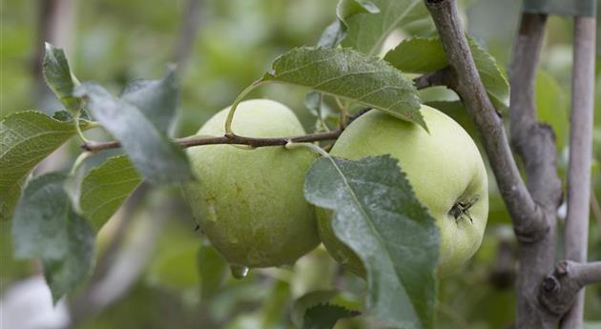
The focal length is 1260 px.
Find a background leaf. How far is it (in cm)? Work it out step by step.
Position in the image: (349, 79)
Edges: (279, 58), (418, 100)
Apparent size = sqrt((418 - 279)**2 + (100 - 58)**2) = 145 px
Actual size ~ 7.2 cm
Distance from the camera = focal length * actual size / apparent size = 1260 * 7.2 / 145 = 62.6 cm
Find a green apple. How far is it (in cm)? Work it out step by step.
Position in the image: (427, 175)
Edges: (355, 120), (483, 233)
Apparent size = sqrt((483 - 355)**2 + (233 - 120)**2) = 171 px
Actual size ~ 8.5 cm
Distance from the camera = focal length * actual size / apparent size = 1260 * 8.5 / 171 = 62.6 cm
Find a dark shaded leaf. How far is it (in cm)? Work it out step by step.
Position in the image: (53, 234)
Edges: (34, 178), (72, 288)
Apparent size = sqrt((72 - 34)**2 + (288 - 178)**2) = 116 px
Actual size ~ 5.2 cm
Distance from the camera = focal length * actual size / apparent size = 1260 * 5.2 / 116 = 56.5 cm
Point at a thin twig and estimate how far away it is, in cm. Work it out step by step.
Position in the image: (236, 139)
Edges: (84, 148), (370, 108)
Apparent size = sqrt((370 - 84)**2 + (148 - 108)**2) = 289 px
Actual size ~ 14.5 cm
Distance from the camera = focal length * actual size / apparent size = 1260 * 14.5 / 289 = 63.2 cm
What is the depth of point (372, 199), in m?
0.595
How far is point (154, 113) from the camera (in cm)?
53.7
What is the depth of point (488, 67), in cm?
66.2
